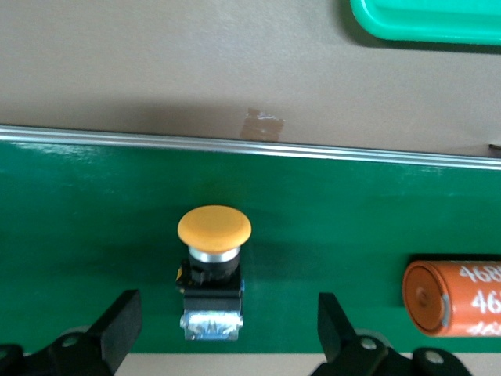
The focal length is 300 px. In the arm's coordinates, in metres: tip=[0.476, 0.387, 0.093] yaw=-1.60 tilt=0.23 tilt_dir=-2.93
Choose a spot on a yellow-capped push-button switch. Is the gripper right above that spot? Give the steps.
Yellow-capped push-button switch: pixel (213, 229)
Going straight down, the gripper lands at: (232, 299)
Gap right in the picture ≈ -0.008 m
Gap up in the picture ≈ 0.039 m
Picture right, in the arm's axes = (cos(yaw), sin(yaw)) = (cos(-1.60), sin(-1.60)) = (-0.029, -1.000)
Picture up, in the arm's axes = (-sin(yaw), cos(yaw)) = (1.000, -0.029)
Move = gap right × picture right + gap up × picture up = -0.008 × (-0.029, -1.000) + 0.039 × (1.000, -0.029) = (0.039, 0.007) m
Goal = tip + move = (0.476, 0.387) + (0.039, 0.007) = (0.515, 0.394) m
Length of the move = √(0.039² + 0.007²) = 0.040 m
Lined up (within 0.02 m)? 0.040 ≥ 0.02, so no
